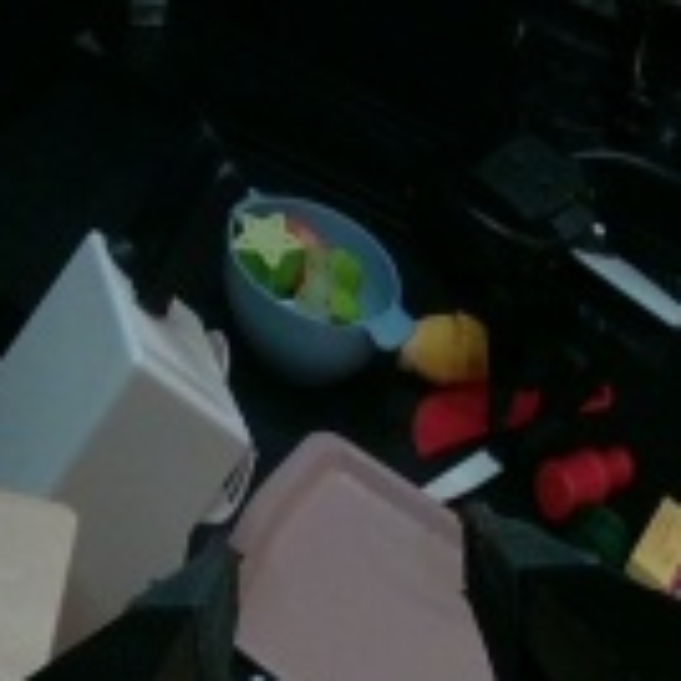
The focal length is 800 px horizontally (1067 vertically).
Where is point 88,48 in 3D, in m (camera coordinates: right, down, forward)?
(-0.218, -0.189, 0.704)

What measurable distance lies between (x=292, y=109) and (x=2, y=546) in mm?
579

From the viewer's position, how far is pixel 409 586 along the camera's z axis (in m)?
0.40

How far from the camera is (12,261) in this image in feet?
1.60

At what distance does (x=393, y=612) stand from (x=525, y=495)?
12.5 centimetres

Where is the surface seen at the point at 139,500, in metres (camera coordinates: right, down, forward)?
(-0.070, 0.042, 0.275)

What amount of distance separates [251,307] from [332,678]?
6.55 inches

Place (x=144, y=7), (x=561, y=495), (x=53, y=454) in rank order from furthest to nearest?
(x=144, y=7) > (x=561, y=495) > (x=53, y=454)

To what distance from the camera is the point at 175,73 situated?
2.403 feet

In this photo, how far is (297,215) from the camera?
0.51m

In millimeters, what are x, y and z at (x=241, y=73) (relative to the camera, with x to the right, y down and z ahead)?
(-94, -189, 776)

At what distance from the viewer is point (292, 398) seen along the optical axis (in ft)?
1.53

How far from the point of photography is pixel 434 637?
0.38m

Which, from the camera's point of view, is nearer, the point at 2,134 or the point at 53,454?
the point at 53,454

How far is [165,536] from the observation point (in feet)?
0.94

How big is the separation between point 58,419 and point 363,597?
6.84 inches

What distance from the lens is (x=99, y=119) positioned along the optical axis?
24.79 inches

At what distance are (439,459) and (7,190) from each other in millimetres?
314

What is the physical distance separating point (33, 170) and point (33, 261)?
0.286 ft

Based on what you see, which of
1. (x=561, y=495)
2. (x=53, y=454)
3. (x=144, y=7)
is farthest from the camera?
(x=144, y=7)

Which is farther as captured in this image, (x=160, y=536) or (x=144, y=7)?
(x=144, y=7)

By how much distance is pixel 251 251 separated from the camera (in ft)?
1.54
